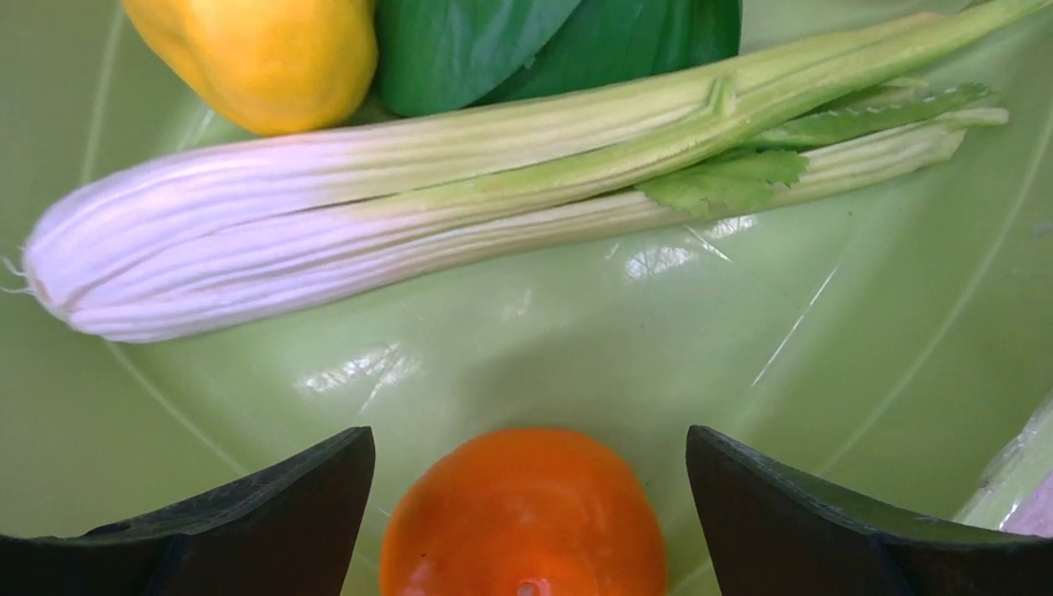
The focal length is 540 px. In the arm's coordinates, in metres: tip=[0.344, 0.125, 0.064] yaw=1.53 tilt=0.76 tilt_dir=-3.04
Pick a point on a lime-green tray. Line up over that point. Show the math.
Lime-green tray: pixel (827, 328)
Spot straight below the gripper: (545, 406)
Offset right in the image ≈ 0.098 m
Offset up in the image ≈ 0.029 m
Image right, in the arm's axes = (cos(yaw), sin(yaw)) = (cos(1.53), sin(1.53)) = (0.041, 0.999)
Image up, in the arm's axes = (-sin(yaw), cos(yaw)) = (-0.999, 0.041)
Move = offset right · image right + offset up · image up = 0.098 · (0.041, 0.999) + 0.029 · (-0.999, 0.041) = (-0.025, 0.099) m
Goal = tip + move = (0.344, 0.125) + (-0.025, 0.099) = (0.319, 0.224) m
Distance to move = √((-0.025)² + 0.099²) = 0.102 m
Lined up before the move (within 0.02 m)? 0.102 ≥ 0.02, so no
